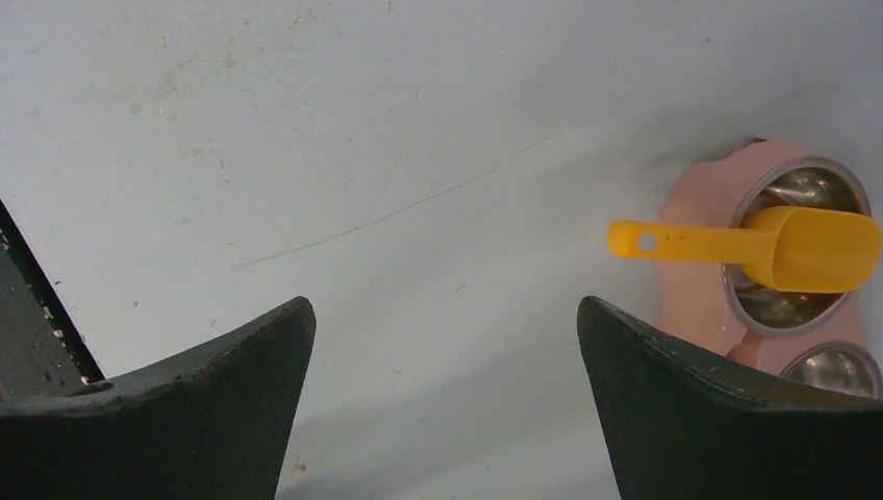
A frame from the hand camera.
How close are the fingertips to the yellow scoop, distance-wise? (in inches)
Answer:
12.0 in.
